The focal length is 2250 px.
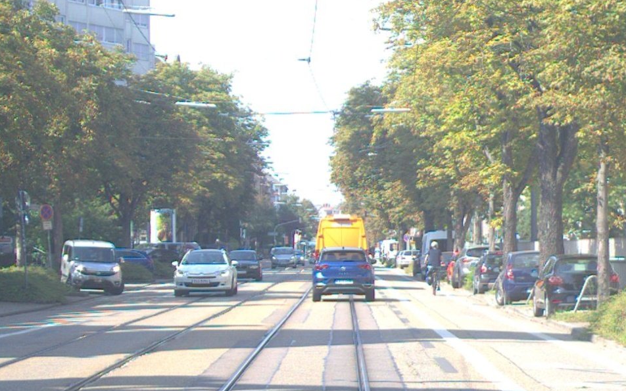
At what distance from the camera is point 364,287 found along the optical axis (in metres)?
63.2

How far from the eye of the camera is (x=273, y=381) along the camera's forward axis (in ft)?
80.2

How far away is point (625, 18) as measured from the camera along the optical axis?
36439 mm

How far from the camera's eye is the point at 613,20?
36.6 metres

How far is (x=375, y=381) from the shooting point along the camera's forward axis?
24.5m

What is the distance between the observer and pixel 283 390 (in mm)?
23050

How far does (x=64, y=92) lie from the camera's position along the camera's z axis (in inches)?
2581

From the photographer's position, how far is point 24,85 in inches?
2591

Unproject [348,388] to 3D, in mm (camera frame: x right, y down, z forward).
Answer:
(360, 1979, 23233)

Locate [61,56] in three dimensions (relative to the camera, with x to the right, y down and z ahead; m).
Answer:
(-7.07, -3.89, 63.84)

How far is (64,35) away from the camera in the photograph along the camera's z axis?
2569 inches
